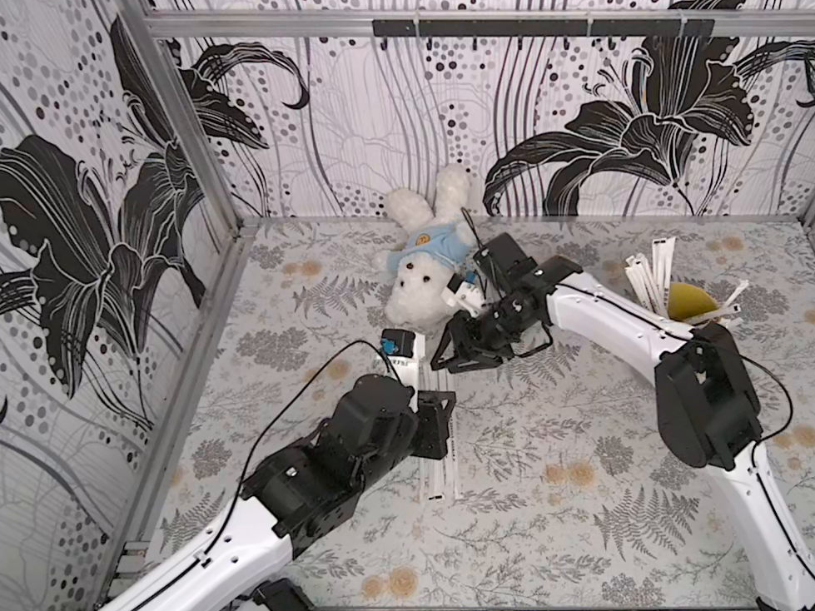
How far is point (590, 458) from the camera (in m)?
0.919
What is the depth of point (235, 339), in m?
1.062
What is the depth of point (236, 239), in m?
1.254
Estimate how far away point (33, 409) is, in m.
0.748
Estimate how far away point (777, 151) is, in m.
1.167
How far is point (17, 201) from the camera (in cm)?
70.8
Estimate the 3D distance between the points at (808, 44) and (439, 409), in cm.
84.0
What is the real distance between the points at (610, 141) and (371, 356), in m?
0.679
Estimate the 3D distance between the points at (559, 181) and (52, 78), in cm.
82.3
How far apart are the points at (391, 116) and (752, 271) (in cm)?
73.5
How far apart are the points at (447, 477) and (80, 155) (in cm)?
67.5
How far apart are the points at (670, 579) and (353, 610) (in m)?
0.422
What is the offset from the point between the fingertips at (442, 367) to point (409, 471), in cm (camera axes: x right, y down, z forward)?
-4.8, 15.2, -2.4
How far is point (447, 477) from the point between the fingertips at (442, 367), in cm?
16.1
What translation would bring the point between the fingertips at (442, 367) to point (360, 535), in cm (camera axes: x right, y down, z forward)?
-11.0, 22.5, -7.7
